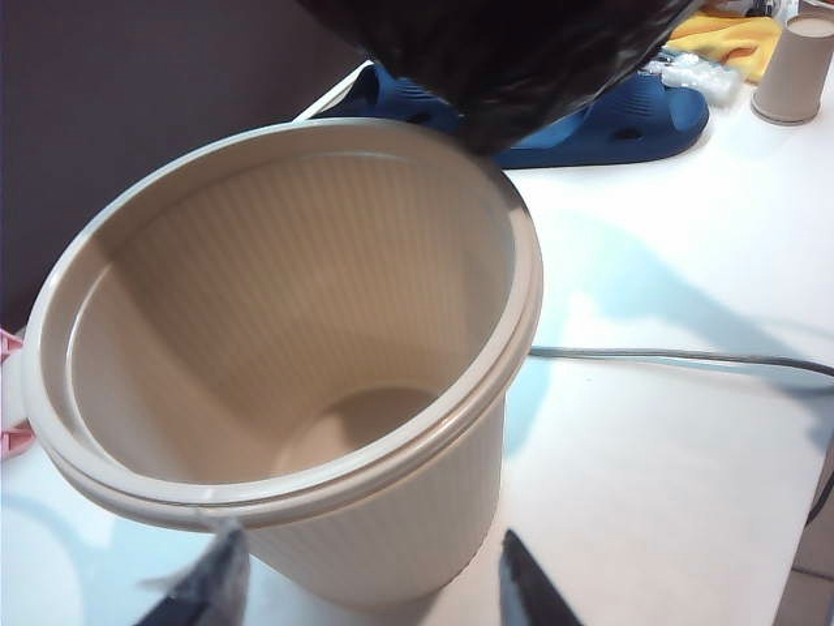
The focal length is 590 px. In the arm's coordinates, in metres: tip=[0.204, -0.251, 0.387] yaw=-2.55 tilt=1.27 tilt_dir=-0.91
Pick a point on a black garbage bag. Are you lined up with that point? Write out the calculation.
Black garbage bag: at (508, 54)
Going straight down, the gripper lands: below the image
Offset right in the image: about 0.037 m
Offset up in the image: about 0.231 m
Image right, in the arm's axes = (cos(yaw), sin(yaw)) = (cos(-2.55), sin(-2.55)) = (-0.830, -0.558)
Image up, in the arm's axes = (-sin(yaw), cos(yaw)) = (0.558, -0.830)
Move = offset right * image right + offset up * image up = 0.037 * (-0.830, -0.558) + 0.231 * (0.558, -0.830) = (0.098, -0.212) m
Target = tip + move = (0.204, -0.251) + (0.098, -0.212) = (0.302, -0.463) m
Distance to move = sqrt(0.098^2 + (-0.212)^2) = 0.234 m
Lined up (within 0.02 m)? 0.234 >= 0.02, so no
